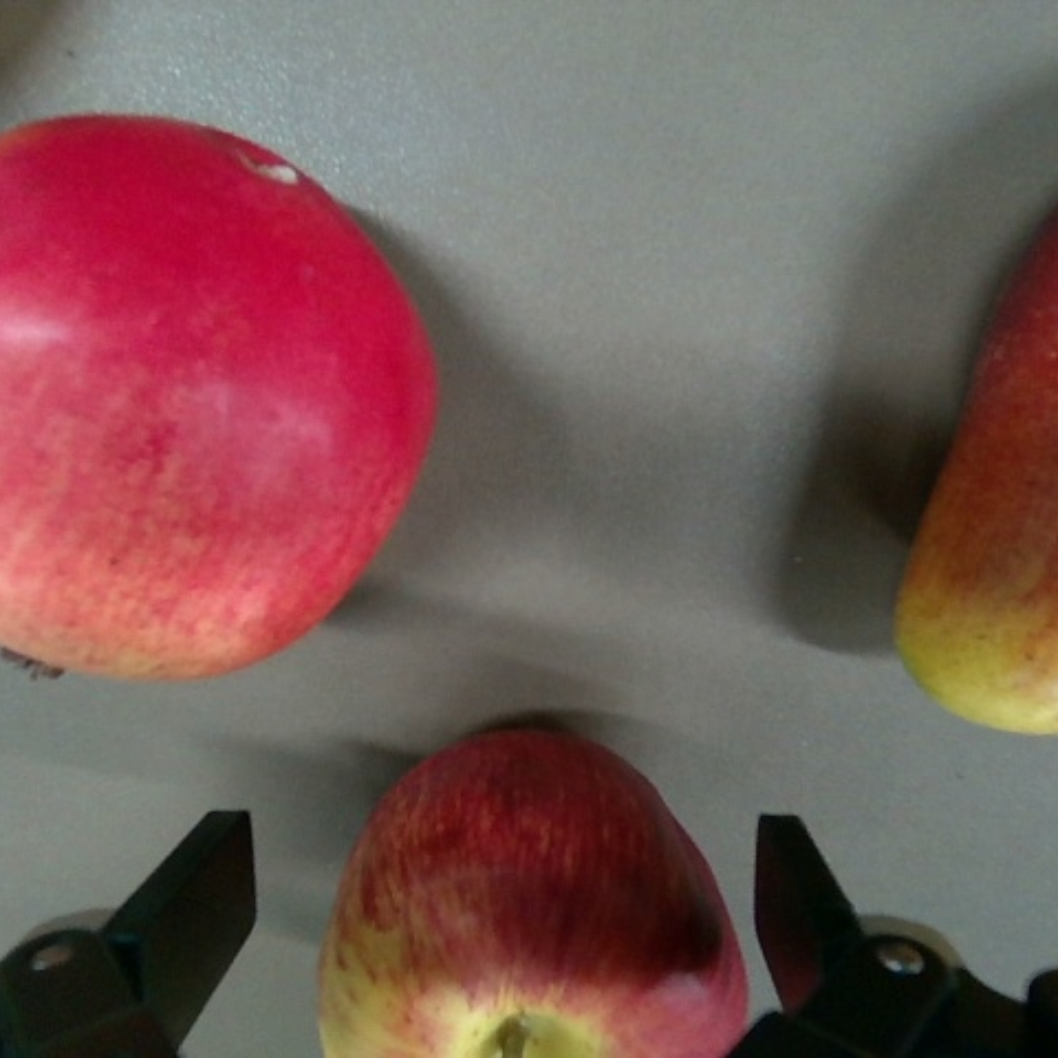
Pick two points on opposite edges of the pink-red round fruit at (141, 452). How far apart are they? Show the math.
True span ≈ 7.1 cm
Opposite edges: (141, 117), (141, 677)
Span in pixels = 677 − 117 = 560 px
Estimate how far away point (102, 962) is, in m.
0.10
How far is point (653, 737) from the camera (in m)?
0.19
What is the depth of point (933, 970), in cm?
10.2
